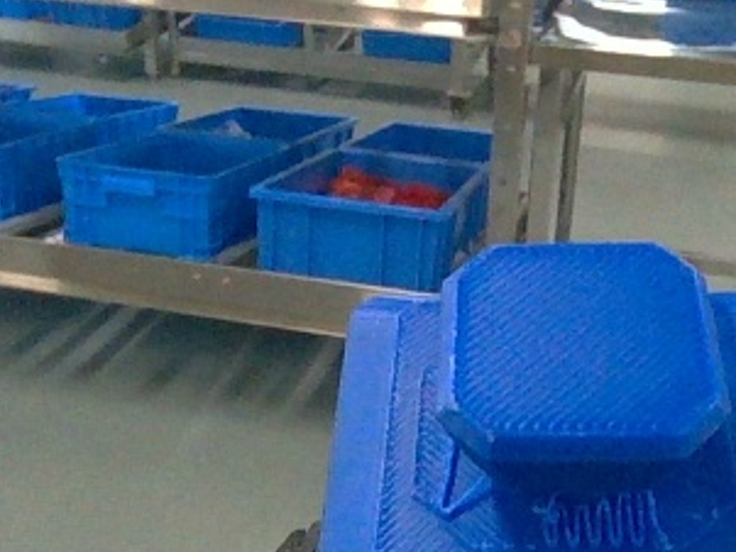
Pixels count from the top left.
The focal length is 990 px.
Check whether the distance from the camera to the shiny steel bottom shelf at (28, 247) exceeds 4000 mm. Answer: nope
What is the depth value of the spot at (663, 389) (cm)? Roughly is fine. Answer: It's roughly 7 cm from the lens.
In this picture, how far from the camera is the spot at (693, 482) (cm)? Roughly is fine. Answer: It's roughly 8 cm from the lens.
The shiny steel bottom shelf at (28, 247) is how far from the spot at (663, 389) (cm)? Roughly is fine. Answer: It's about 194 cm.
